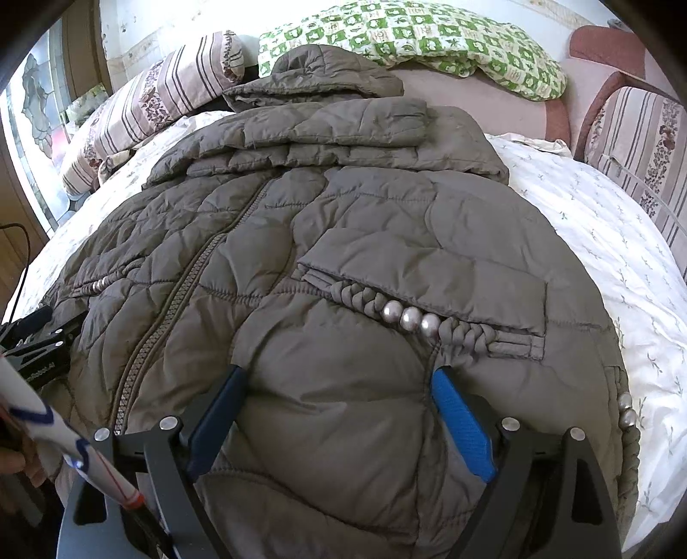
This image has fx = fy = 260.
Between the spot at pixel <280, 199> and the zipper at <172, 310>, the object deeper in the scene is the spot at pixel <280, 199>.
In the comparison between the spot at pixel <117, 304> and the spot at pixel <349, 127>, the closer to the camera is the spot at pixel <117, 304>.
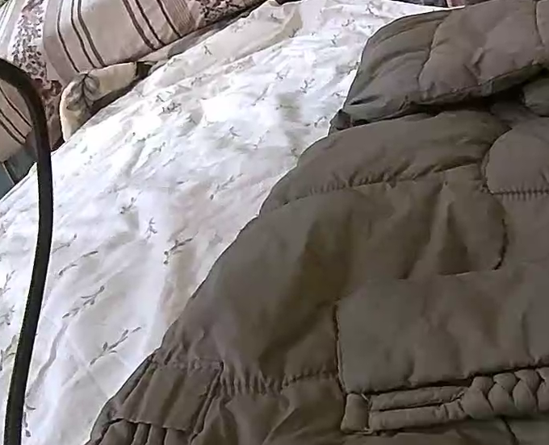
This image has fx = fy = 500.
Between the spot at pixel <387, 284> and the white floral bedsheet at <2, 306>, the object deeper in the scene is the white floral bedsheet at <2, 306>.
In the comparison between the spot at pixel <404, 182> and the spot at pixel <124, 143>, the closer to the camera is the spot at pixel <404, 182>.
